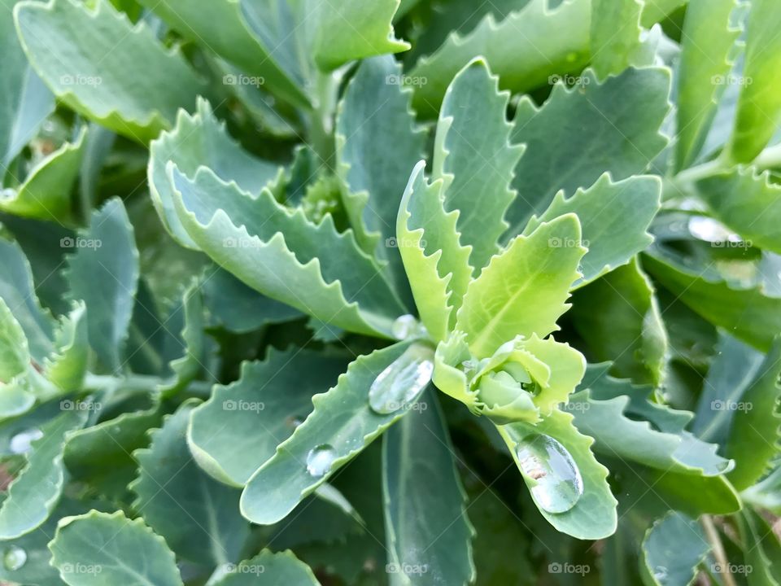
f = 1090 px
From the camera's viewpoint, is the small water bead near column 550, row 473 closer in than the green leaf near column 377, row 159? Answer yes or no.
Yes.
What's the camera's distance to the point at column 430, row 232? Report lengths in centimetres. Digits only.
13.7
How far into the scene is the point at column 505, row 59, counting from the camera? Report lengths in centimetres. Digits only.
15.7
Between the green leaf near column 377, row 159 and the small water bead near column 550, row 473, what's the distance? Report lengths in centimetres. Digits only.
5.3
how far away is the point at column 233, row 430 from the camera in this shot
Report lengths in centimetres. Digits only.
14.5
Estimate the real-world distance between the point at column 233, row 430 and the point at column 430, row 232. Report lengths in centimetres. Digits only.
3.8
